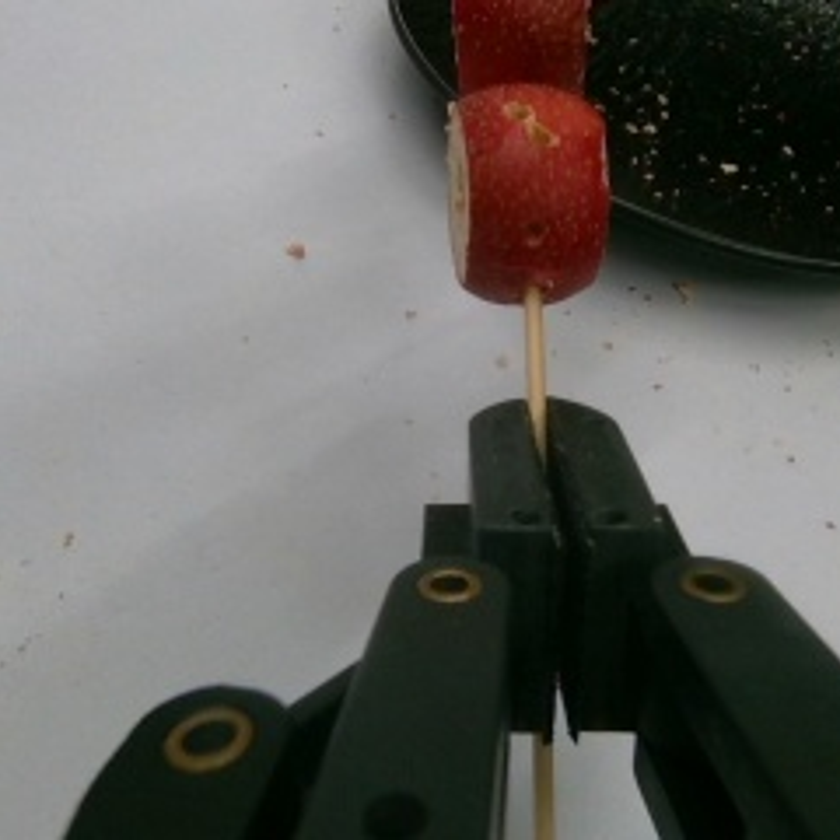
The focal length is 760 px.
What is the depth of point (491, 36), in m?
0.097
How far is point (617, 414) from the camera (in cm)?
16.9
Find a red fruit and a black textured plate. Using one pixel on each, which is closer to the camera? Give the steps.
Red fruit: at (526, 152), depth: about 9.1 cm
Black textured plate: at (831, 145), depth: about 23.4 cm
Depths: 9.1 < 23.4
Closer to the camera: red fruit
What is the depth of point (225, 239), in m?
0.181
